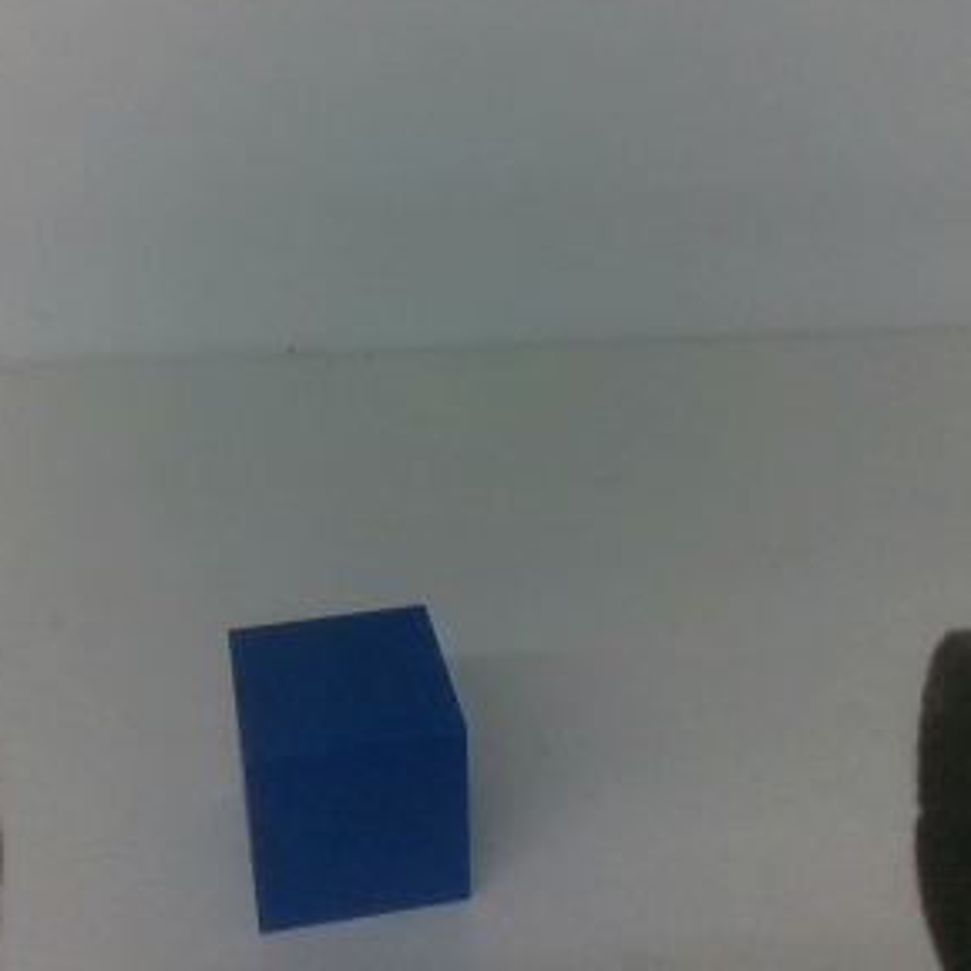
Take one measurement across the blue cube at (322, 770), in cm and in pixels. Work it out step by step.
Actual span ≈ 4.9 cm
Opposite edges: (242, 779), (466, 756)
Apparent span = √((466 - 242)² + (779 - 756)²) = 225 px
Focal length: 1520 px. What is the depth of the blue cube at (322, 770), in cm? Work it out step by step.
Distance = focal length × actual span / apparent span = 1520 × 4.9 / 225 = 33.1 cm
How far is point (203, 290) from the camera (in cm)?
62.2
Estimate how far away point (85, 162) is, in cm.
59.6
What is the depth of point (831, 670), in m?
0.435
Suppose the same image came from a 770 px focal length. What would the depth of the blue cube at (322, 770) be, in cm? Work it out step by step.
Distance = focal length × actual span / apparent span = 770 × 4.9 / 225 = 16.8 cm
